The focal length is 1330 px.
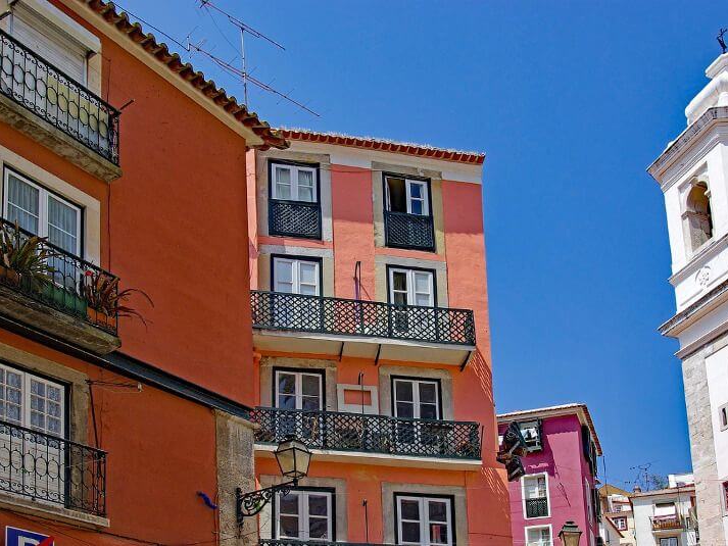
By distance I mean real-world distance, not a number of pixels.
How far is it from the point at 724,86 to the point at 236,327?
1908 centimetres

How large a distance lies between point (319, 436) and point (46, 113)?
496 inches

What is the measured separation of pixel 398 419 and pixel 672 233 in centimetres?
1110

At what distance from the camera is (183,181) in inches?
681

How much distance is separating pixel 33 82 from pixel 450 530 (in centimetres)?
1432

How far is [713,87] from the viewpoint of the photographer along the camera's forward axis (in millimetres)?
32806

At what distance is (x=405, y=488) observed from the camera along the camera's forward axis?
26.4 metres

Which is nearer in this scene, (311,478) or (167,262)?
(167,262)

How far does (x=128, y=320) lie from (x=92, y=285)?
0.82 meters

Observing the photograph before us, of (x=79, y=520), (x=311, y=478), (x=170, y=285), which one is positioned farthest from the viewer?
(x=311, y=478)

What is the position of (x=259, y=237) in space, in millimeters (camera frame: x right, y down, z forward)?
(-2181, -748, 27784)

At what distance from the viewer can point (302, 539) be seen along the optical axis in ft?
83.8

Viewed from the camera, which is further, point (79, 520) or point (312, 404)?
point (312, 404)

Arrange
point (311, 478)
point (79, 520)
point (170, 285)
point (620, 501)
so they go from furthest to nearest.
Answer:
point (620, 501)
point (311, 478)
point (170, 285)
point (79, 520)

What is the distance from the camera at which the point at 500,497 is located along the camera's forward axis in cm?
2684

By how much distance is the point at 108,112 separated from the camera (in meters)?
16.0

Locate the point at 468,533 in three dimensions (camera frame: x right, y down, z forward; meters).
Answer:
(2.06, 5.14, 26.17)

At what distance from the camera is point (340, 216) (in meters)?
28.5

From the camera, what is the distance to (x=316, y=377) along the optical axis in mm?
27228

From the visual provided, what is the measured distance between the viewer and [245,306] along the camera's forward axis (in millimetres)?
18014

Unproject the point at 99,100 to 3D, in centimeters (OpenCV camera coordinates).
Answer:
(-314, -205, 1579)

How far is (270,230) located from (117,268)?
494 inches

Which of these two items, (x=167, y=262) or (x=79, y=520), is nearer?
(x=79, y=520)
